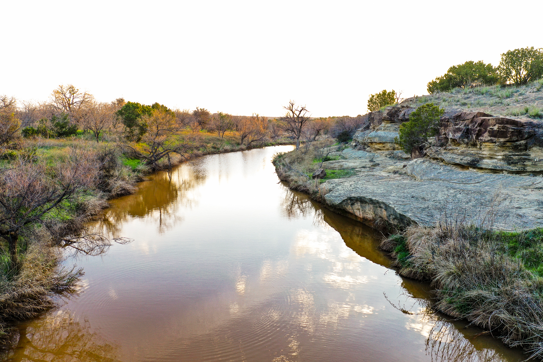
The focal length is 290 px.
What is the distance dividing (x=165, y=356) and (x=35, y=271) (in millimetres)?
4188

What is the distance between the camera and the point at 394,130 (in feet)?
71.9

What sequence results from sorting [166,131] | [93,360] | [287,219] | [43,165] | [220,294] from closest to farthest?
[93,360], [220,294], [43,165], [287,219], [166,131]

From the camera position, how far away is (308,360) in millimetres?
5316

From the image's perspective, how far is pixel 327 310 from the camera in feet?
22.3

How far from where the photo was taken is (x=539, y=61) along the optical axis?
24.4 metres

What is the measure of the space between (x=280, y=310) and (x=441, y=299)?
12.3 ft

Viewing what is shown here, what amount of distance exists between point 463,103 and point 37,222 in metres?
21.6

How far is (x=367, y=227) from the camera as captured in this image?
11.8m

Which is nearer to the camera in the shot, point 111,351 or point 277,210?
point 111,351

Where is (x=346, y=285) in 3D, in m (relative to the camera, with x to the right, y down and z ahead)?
(2.08, 2.90, 7.93)

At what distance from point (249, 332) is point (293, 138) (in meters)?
47.4

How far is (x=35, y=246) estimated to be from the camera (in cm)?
730

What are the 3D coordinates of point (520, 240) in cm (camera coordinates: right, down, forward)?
(574, 138, 657)

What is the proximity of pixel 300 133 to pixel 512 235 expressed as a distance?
93.2 feet

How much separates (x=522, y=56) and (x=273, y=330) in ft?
112

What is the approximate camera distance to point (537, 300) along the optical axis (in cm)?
502

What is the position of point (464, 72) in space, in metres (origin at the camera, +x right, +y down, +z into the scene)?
(18.70, -10.54, 27.66)

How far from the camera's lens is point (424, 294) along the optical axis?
23.8 feet

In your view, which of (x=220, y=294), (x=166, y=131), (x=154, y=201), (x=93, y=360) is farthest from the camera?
(x=166, y=131)

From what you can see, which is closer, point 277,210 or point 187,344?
point 187,344

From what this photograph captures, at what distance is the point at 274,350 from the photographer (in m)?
5.55

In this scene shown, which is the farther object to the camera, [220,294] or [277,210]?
[277,210]
